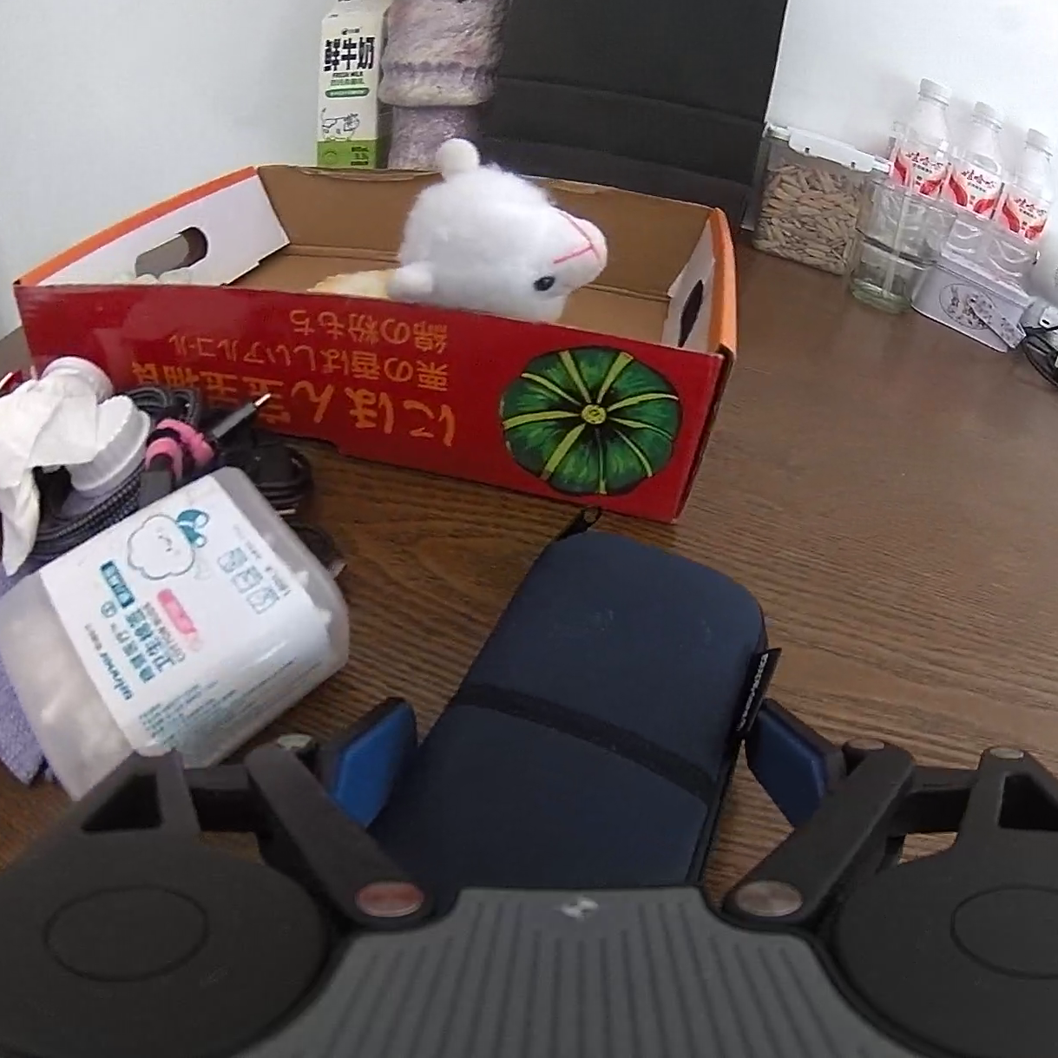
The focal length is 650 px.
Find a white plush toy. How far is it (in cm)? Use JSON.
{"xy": [486, 245], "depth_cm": 16.8}
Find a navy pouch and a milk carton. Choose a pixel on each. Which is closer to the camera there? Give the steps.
Navy pouch: at (582, 750), depth ≈ 12.4 cm
Milk carton: at (351, 139), depth ≈ 57.1 cm
Comparison: 12.4 < 57.1
Closer: navy pouch
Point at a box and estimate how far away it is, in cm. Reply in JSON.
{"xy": [395, 382], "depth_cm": 20.9}
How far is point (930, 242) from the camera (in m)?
0.450
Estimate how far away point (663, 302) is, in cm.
39.3
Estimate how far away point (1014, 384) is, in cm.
42.8
